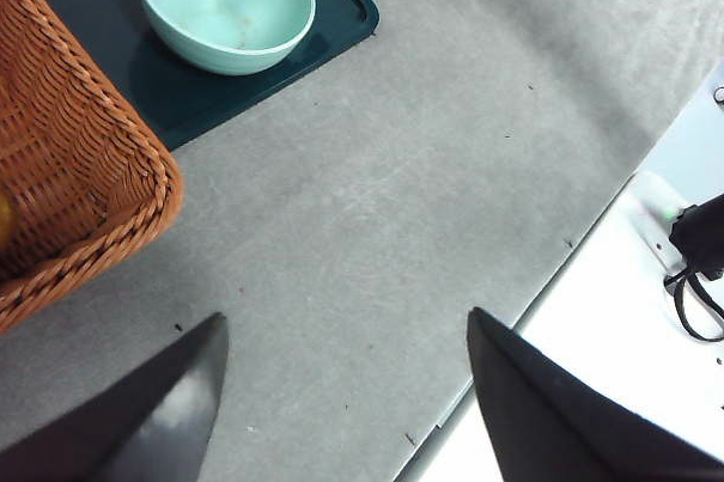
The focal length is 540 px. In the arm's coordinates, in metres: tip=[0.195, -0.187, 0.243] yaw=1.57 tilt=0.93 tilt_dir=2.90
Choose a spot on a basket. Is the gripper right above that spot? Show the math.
Basket: pixel (90, 177)
Where the gripper would land: (232, 443)
Gap right in the image ≈ -0.101 m
Gap up in the image ≈ 0.138 m
Image right, in the arm's axes = (cos(yaw), sin(yaw)) = (cos(1.57), sin(1.57)) = (0.001, 1.000)
Image up, in the arm's axes = (-sin(yaw), cos(yaw)) = (-1.000, 0.001)
Move = gap right × image right + gap up × image up = -0.101 × (0.001, 1.000) + 0.138 × (-1.000, 0.001) = (-0.138, -0.101) m
New position = tip + move = (0.195, -0.187) + (-0.138, -0.101) = (0.057, -0.288) m
Distance to move = √((-0.138)² + (-0.101)²) = 0.171 m
Lined up (within 0.02 m)? 0.171 ≥ 0.02, so no
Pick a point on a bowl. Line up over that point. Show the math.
Bowl: pixel (233, 14)
Where the gripper would land: (232, 443)
Gap right in the image ≈ -0.034 m
Gap up in the image ≈ 0.306 m
Image right, in the arm's axes = (cos(yaw), sin(yaw)) = (cos(1.57), sin(1.57)) = (0.001, 1.000)
Image up, in the arm's axes = (-sin(yaw), cos(yaw)) = (-1.000, 0.001)
Move = gap right × image right + gap up × image up = -0.034 × (0.001, 1.000) + 0.306 × (-1.000, 0.001) = (-0.306, -0.034) m
New position = tip + move = (0.195, -0.187) + (-0.306, -0.034) = (-0.111, -0.221) m
Distance to move = √((-0.306)² + (-0.034)²) = 0.308 m
Lined up before moving (within 0.02 m)? 0.308 ≥ 0.02, so no
